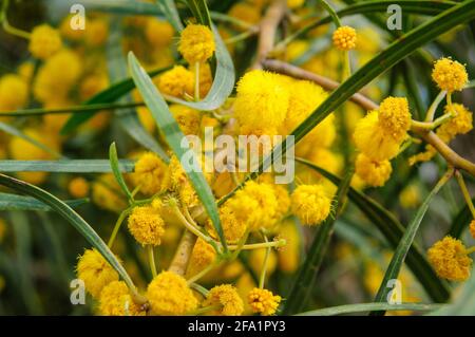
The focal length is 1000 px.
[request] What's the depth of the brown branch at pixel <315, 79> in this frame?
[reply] 246 mm
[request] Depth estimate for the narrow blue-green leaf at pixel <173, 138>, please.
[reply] 190 mm
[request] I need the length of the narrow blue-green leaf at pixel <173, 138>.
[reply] 41 mm
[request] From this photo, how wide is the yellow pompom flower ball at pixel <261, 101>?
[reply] 13 mm
